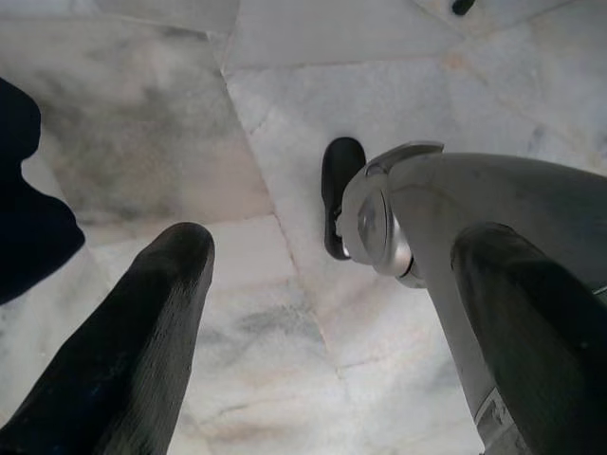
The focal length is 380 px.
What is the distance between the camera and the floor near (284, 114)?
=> 22.3in
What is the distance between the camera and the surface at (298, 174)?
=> 23.1in
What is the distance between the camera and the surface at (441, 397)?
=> 26.5in
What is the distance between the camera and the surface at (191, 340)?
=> 3.3in
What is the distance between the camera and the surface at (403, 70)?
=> 22.2in
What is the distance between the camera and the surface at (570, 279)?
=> 2.8in
